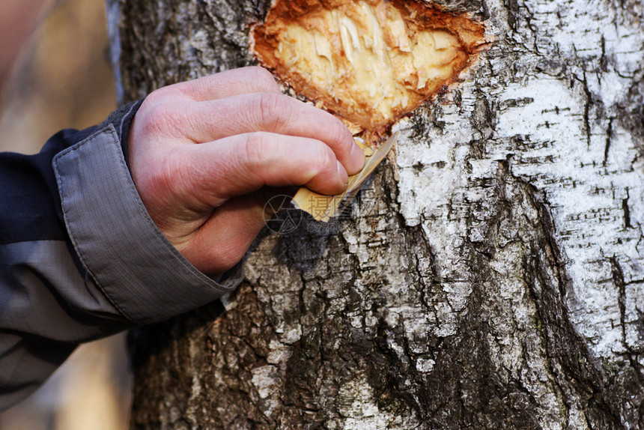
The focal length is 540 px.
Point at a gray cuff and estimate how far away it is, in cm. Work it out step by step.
Location: (126, 237)
Endpoints: (65, 150), (180, 312)
Apparent span = √((180 - 65)² + (312 - 150)²) = 199 px
Actual span ≈ 11.5 cm
Depth = focal length · actual span / apparent span = 540 · 11.5 / 199 = 31.2 cm
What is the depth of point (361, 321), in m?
0.362
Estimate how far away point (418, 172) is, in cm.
35.7
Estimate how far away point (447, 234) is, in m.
0.353
